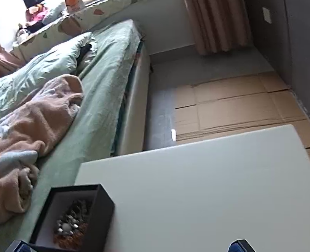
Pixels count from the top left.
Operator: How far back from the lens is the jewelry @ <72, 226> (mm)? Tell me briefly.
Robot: I'd estimate 330 mm.
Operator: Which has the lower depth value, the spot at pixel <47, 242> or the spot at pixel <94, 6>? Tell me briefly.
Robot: The spot at pixel <47, 242>, it seems.
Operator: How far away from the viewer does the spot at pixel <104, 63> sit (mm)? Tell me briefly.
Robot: Somewhere near 980 mm.
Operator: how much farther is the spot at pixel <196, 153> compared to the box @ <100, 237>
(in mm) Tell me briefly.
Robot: It's 99 mm deeper.
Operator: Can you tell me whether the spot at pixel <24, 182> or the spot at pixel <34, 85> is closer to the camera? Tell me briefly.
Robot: I'd say the spot at pixel <24, 182>.
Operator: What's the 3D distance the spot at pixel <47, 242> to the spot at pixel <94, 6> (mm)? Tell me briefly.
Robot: Somewhere around 1723 mm.
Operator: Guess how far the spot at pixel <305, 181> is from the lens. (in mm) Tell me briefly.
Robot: Around 296 mm.
